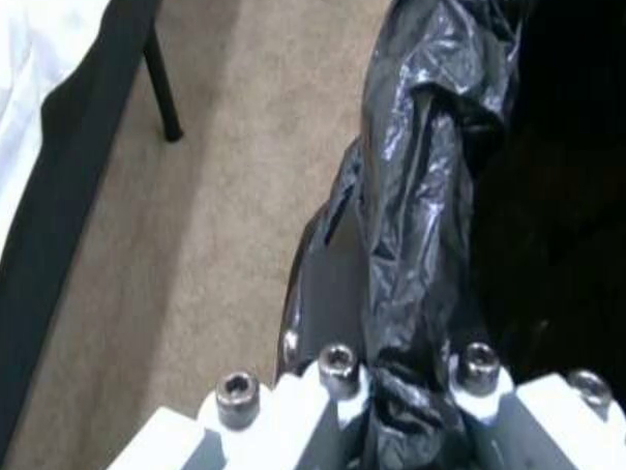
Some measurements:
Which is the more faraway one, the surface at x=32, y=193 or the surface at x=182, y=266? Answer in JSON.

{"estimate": "surface at x=182, y=266"}

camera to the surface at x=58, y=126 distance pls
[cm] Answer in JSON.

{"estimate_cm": 39.9}

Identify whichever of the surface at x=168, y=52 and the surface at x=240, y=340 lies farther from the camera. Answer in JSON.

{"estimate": "surface at x=168, y=52"}

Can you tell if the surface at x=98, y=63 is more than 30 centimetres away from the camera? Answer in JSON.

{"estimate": true}

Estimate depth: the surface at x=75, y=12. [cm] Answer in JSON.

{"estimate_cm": 34.2}

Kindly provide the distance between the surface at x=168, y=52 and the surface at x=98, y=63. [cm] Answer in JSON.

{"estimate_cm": 42.5}

